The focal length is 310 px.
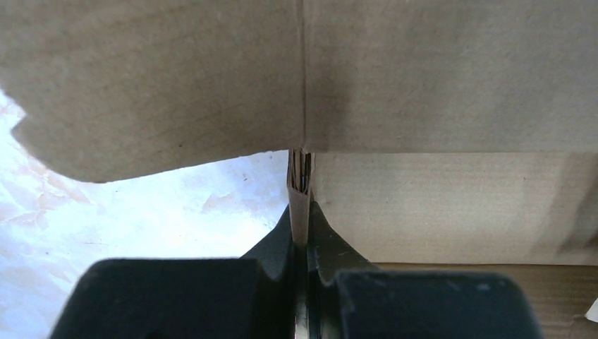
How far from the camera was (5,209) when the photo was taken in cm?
16.5

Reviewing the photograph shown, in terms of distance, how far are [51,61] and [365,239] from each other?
145mm

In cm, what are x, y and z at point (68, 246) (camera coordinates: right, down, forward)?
(-14.1, 4.6, 18.0)

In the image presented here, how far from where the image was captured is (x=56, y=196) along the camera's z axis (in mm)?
159

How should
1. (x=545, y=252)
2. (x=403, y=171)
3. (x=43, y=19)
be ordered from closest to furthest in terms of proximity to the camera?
1. (x=43, y=19)
2. (x=403, y=171)
3. (x=545, y=252)

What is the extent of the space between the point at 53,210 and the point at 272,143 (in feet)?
0.493

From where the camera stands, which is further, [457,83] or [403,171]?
[403,171]

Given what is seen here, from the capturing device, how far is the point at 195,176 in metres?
0.149

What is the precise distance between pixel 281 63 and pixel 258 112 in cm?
1.5

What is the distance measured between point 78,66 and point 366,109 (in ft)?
0.236

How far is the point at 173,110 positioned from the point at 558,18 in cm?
9.9

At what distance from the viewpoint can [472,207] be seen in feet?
0.487

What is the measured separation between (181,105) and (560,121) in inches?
4.12

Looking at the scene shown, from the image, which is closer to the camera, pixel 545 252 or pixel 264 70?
pixel 264 70

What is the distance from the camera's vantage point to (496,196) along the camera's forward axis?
0.144m

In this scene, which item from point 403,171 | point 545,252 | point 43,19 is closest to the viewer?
point 43,19

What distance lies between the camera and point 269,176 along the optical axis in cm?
14.7

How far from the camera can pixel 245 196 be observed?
154 mm

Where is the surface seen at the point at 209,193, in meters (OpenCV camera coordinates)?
(-0.048, 0.012, 0.154)

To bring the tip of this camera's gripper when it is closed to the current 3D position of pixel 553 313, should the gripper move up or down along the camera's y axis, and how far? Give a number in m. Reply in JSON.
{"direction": "down", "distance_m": 0.053}

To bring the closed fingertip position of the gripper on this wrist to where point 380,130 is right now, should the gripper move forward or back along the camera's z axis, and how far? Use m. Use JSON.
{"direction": "back", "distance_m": 0.061}

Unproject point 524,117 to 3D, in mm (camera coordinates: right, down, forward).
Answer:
(62, -15, 85)

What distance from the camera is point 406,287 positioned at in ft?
0.105

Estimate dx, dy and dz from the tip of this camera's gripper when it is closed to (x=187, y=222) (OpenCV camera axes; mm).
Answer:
(-64, 9, 16)

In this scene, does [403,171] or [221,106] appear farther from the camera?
[403,171]

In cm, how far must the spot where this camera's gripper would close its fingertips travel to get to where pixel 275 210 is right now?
1.8

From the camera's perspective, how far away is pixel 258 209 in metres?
0.159
